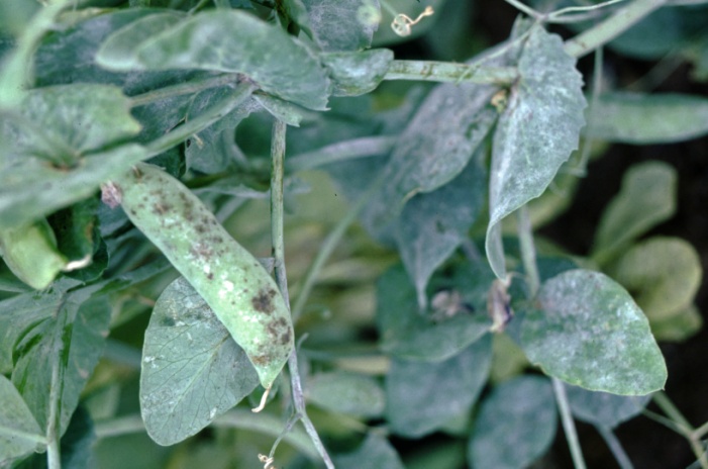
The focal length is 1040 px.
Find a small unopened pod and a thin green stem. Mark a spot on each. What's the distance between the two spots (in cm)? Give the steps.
Small unopened pod: at (210, 264), depth ≈ 23.6 cm
Thin green stem: at (332, 246), depth ≈ 33.4 cm
Offset across the image ≈ 2.6 cm
Depth offset = 33.4 - 23.6 = 9.8 cm
Distance = √(offset across the image² + depth offset²) = √(2.6² + 9.8²) = 10.1 cm
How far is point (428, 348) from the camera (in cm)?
32.5
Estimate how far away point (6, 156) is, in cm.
21.8
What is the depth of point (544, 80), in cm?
27.6
